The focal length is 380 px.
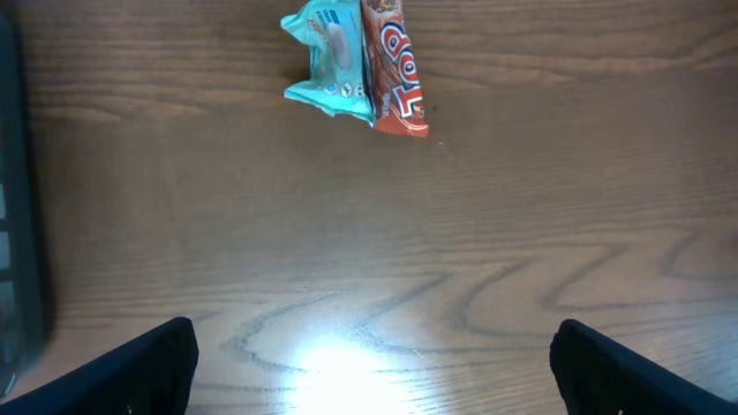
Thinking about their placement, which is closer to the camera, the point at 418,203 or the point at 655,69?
the point at 418,203

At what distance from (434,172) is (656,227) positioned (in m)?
0.250

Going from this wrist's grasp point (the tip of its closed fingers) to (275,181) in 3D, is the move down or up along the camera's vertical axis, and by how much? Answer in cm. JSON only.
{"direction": "up", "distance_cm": 5.9}

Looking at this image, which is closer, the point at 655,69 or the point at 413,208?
the point at 413,208

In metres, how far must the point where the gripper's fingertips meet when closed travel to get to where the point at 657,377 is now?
0.059

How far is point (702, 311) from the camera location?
1.298 feet

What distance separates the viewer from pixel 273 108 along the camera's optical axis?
1.140ft

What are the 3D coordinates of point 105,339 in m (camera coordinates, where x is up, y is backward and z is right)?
(-0.113, -0.321, -0.230)

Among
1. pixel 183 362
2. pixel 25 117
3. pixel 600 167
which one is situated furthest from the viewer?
pixel 600 167

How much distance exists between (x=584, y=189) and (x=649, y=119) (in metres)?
0.111

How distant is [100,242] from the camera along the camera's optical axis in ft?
1.062

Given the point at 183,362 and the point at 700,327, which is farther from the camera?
the point at 700,327

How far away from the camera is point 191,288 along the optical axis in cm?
33.2

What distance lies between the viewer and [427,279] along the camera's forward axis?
1.179 ft

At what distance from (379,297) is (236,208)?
156 mm

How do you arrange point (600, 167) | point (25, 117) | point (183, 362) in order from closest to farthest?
point (183, 362)
point (25, 117)
point (600, 167)

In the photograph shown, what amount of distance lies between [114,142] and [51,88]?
70 millimetres

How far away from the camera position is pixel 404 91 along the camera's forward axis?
320mm

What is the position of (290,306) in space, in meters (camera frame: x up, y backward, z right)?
(-0.089, -0.342, -0.075)

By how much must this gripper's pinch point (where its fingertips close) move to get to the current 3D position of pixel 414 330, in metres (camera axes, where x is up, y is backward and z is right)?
(-0.082, -0.260, 0.042)

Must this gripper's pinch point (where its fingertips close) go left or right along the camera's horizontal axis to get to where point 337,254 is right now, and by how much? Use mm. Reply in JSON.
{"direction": "left", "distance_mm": 31}

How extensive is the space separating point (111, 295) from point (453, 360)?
316 mm

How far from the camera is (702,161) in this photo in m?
0.404

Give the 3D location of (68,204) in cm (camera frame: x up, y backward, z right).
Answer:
(0.3, -32.2, -26.3)

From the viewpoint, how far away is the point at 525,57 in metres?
0.382

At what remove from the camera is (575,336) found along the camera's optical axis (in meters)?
0.085

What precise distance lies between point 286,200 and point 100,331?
19.5 centimetres
